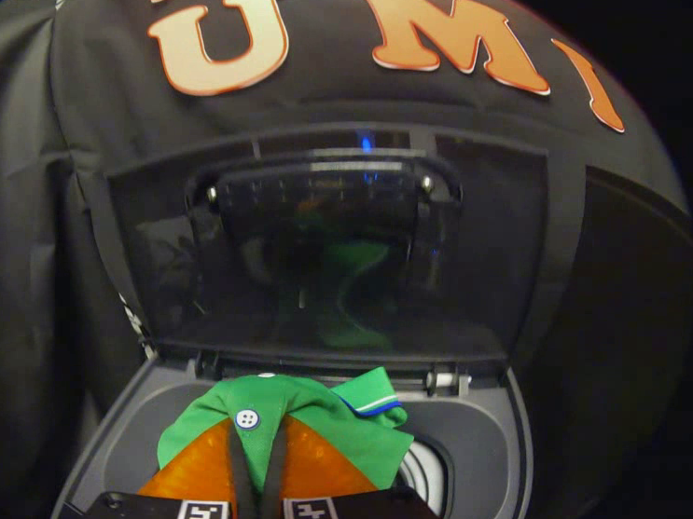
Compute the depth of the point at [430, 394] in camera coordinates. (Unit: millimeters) 248
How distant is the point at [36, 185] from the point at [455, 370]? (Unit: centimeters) 75.8
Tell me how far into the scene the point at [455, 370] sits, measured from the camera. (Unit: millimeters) 255
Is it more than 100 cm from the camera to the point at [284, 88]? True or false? False.
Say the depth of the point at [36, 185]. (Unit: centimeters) 33.0
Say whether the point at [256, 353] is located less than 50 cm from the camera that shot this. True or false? True.
